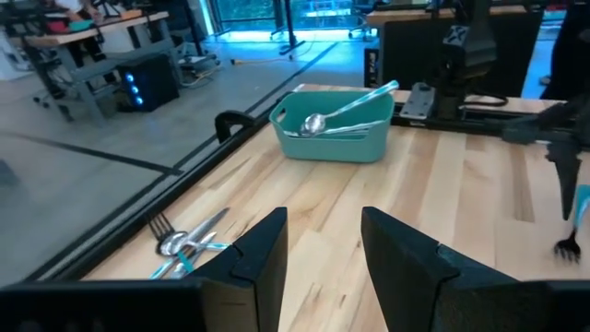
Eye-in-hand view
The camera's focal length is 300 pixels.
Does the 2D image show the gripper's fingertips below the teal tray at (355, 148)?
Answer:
yes
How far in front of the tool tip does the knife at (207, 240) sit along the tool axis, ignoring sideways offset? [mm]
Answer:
245 millimetres
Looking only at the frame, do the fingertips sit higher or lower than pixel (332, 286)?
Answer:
higher
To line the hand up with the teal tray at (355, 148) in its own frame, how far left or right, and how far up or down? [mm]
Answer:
right by 80 millimetres and down by 77 millimetres
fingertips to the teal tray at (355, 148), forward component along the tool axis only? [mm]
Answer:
366 millimetres
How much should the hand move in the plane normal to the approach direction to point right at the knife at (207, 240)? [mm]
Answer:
left by 131 millimetres and down by 170 millimetres
